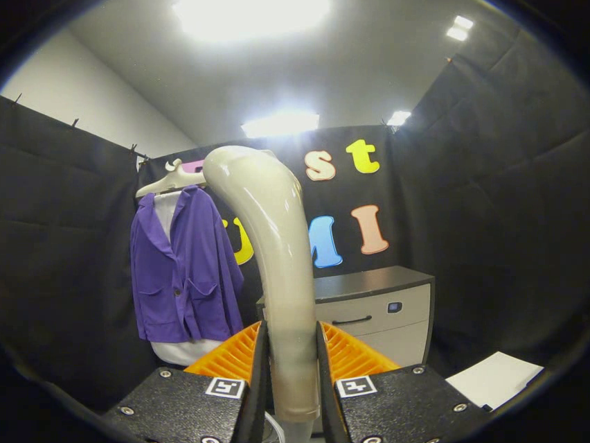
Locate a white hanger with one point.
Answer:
(171, 178)

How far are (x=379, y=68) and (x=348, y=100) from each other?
773 mm

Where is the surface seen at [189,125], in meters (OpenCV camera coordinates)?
(-1.544, -1.632, 2.801)

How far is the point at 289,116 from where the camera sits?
2.926 meters

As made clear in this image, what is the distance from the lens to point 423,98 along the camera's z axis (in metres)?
0.831

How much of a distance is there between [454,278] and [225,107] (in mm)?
3141

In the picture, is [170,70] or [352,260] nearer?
[352,260]

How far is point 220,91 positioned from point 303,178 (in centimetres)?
201.4

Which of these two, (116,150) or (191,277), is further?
(116,150)

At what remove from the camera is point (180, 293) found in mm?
597

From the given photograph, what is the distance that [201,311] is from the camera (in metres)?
0.592

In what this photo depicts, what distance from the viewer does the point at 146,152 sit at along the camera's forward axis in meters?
1.970

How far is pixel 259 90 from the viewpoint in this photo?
7.584 feet

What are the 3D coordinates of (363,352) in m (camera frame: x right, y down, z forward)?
(0.032, 0.069, 0.085)

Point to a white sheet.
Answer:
[495,378]

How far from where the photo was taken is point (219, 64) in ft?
5.623

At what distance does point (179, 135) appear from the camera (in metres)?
2.835

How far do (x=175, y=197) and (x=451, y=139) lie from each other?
1.112 metres

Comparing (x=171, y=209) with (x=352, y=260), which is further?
(x=352, y=260)

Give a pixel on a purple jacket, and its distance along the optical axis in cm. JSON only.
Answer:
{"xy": [185, 270], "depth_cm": 61.7}

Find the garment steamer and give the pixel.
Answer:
[273,242]
